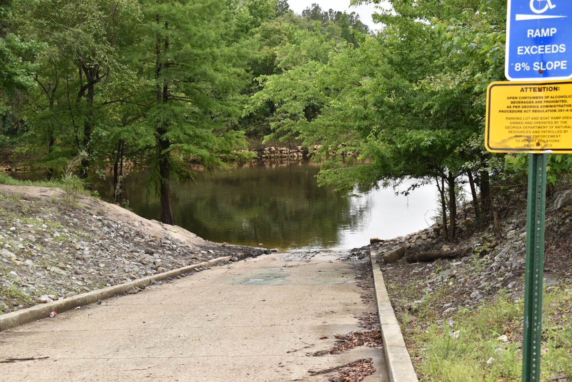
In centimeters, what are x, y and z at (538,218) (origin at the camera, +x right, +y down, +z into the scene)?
(123, 14, 243)

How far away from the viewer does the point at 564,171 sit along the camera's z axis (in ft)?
23.3

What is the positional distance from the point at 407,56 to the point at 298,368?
799 cm

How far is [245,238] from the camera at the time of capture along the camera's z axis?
2186 centimetres

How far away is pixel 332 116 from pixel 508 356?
32.3 feet

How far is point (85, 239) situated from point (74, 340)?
18.7ft

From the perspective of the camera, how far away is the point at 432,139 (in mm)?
9312

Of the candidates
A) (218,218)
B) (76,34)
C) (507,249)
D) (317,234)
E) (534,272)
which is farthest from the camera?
(218,218)

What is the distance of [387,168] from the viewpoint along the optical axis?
1097 cm

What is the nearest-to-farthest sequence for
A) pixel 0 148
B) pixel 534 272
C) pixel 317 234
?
pixel 534 272, pixel 317 234, pixel 0 148

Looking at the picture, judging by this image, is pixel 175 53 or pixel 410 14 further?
pixel 175 53

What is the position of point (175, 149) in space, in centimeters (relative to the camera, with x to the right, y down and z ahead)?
(-427, -161, 1919)

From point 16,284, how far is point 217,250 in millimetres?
8270

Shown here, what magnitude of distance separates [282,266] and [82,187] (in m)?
6.54

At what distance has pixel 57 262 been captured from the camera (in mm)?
8984

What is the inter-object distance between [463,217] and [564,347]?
10374mm

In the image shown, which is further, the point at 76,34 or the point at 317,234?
the point at 317,234

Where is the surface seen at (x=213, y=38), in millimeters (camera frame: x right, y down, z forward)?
(-2745, -5751, 18812)

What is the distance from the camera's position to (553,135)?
246 cm

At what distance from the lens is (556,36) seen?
2.48m

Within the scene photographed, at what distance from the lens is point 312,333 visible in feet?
18.5

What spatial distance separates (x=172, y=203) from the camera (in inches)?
1277

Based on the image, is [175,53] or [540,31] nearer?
[540,31]
